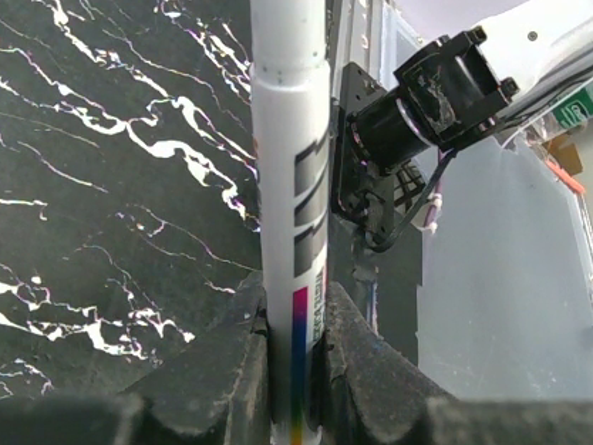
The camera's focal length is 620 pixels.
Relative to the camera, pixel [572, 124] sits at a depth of 90 cm.
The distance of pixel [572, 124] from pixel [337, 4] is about 43 cm.
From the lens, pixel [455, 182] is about 69 cm away.
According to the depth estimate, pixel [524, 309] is 68 cm from the camera.
